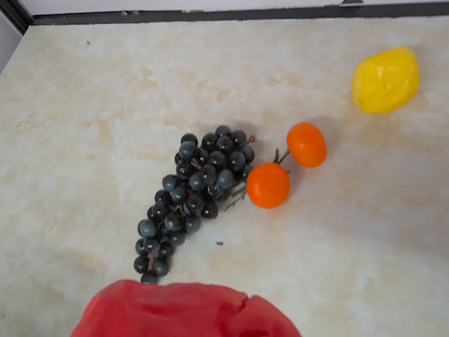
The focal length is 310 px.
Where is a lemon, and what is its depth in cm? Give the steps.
Location: (385, 77)
Edges: (375, 55), (396, 108)
Apparent size = sqrt((396 - 375)^2 + (108 - 55)^2) = 57 px
Actual size: about 4.9 cm
Depth = focal length * actual size / apparent size = 310 * 4.9 / 57 = 26.6 cm
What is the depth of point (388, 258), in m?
0.275
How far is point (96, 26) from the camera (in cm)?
55.3
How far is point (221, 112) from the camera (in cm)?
39.3
